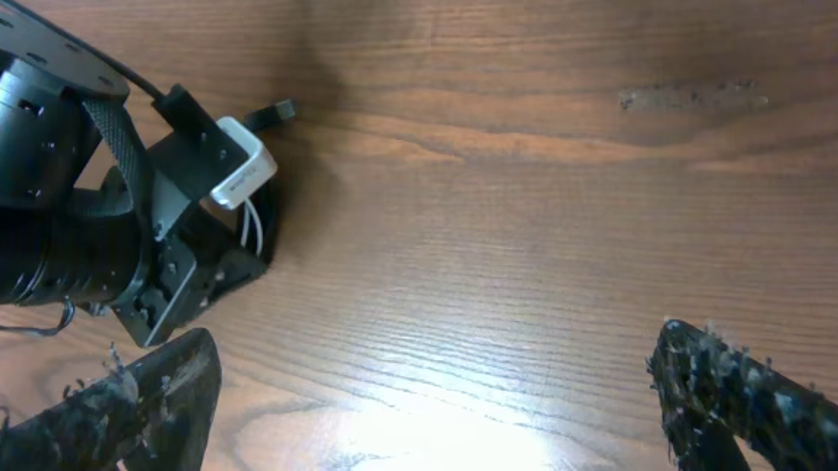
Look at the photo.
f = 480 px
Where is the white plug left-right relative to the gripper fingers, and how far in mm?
Looks like 107 millimetres left.

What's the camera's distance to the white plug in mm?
Maybe 285 millimetres.

